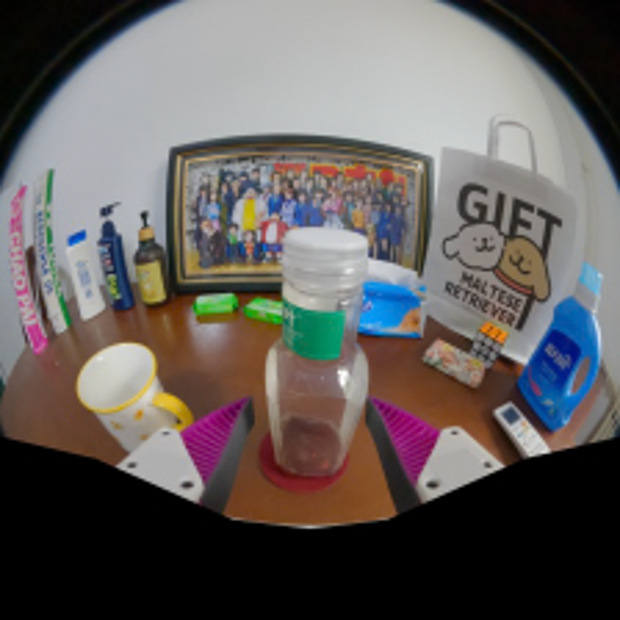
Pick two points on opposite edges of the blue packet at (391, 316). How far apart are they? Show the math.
Real span ≈ 8.3 cm
Edge pixels: (390, 336), (395, 286)
Span in pixels = √((395 - 390)² + (336 - 286)²) = 50 px
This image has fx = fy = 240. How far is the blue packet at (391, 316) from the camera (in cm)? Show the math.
Depth = focal length × real span / span in pixels = 240 × 8.3 / 50 = 39.8 cm
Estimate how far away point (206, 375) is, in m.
0.297
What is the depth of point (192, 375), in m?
0.292
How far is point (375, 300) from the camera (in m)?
0.385
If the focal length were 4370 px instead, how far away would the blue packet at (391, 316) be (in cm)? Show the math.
Depth = focal length × real span / span in pixels = 4370 × 8.3 / 50 = 725.4 cm
